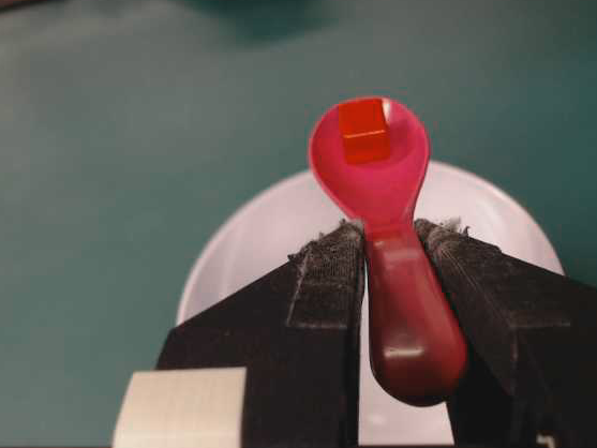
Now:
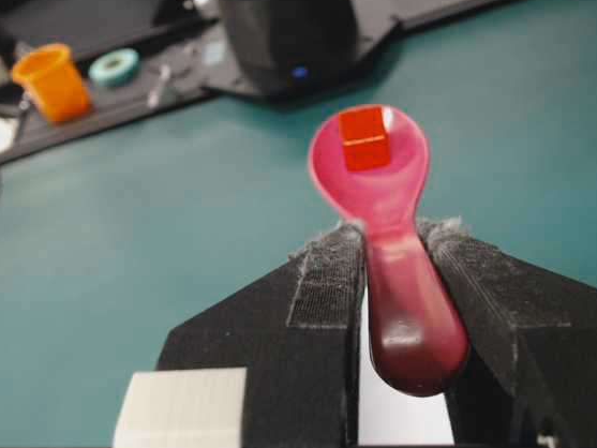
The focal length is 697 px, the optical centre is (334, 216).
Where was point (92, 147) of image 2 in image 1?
[10, 23]
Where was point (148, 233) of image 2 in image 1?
[69, 117]
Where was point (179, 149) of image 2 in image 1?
[108, 29]
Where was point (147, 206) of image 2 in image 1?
[69, 88]
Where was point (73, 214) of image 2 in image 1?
out of view
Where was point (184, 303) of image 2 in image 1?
[107, 194]
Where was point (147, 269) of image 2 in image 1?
[67, 156]
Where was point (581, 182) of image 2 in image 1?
[544, 81]
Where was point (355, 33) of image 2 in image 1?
out of view
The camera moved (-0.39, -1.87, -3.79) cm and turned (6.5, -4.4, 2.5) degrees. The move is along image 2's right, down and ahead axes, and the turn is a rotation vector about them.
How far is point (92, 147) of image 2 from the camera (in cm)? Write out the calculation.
Same point in image 1: (10, 23)
Lens distortion: small
With the camera's turn undone = (10, 23) rotated by (-6.5, 4.4, -2.5) degrees = (74, 123)
Shift in y = 123 − 147 = -24 px
Pixels from centre = 123 − 216 = -93 px
Depth = (focal length × move down − pixels from centre × move ahead) ÷ shift = (697 × (-1.87) − (-93) × (-3.79)) ÷ (-24) = (-1303.39 − 352.47) ÷ (-24) = -1655.86 ÷ (-24) = 69.0 cm
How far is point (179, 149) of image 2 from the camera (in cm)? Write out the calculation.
Same point in image 1: (108, 29)
Lens distortion: small
With the camera's turn undone = (108, 29) rotated by (-6.5, 4.4, -2.5) degrees = (164, 123)
Shift in y = 123 − 149 = -26 px
Pixels from centre = 123 − 216 = -93 px
Depth = (focal length × move down − pixels from centre × move ahead) ÷ shift = (697 × (-1.87) − (-93) × (-3.79)) ÷ (-26) = (-1303.39 − 352.47) ÷ (-26) = -1655.86 ÷ (-26) = 63.7 cm
